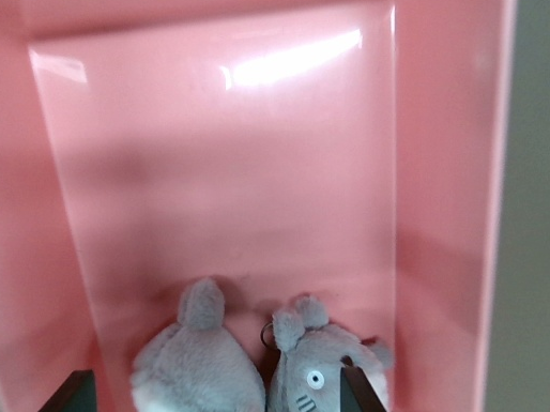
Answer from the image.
Measured from the fingertips, the pink bin seen at (222, 170) is 0.139 m away.
